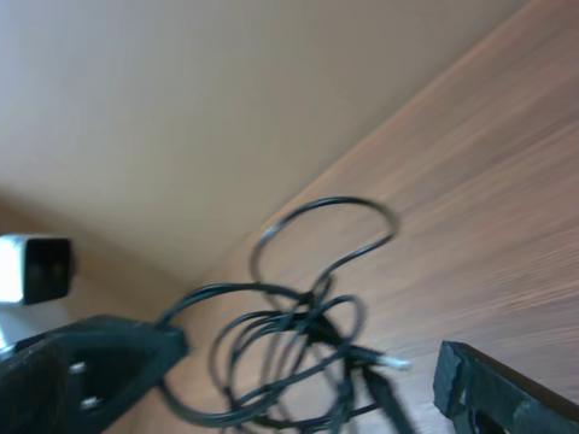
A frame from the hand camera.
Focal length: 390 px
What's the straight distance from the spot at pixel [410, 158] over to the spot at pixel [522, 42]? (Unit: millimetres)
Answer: 166mm
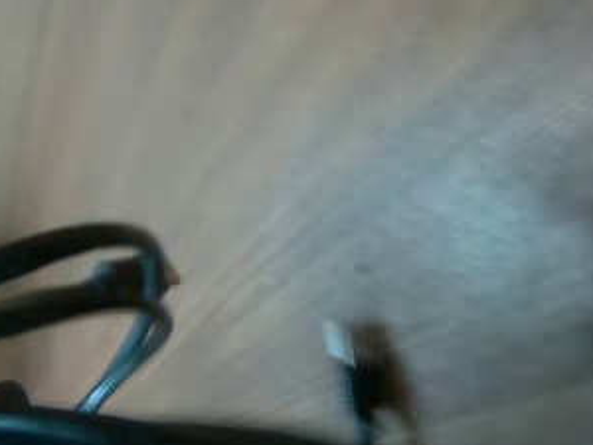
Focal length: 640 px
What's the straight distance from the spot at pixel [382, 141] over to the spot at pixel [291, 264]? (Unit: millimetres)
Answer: 74mm
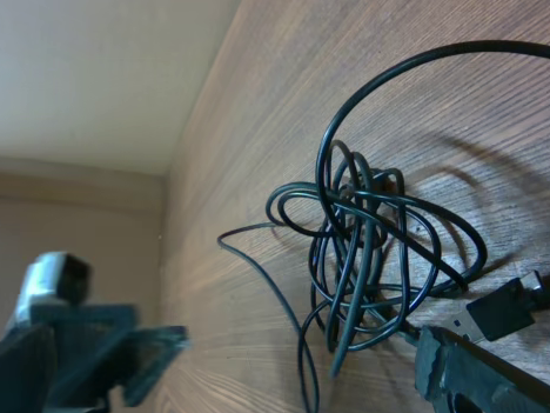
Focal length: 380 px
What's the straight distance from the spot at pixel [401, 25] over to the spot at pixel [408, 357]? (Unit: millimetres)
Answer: 190mm
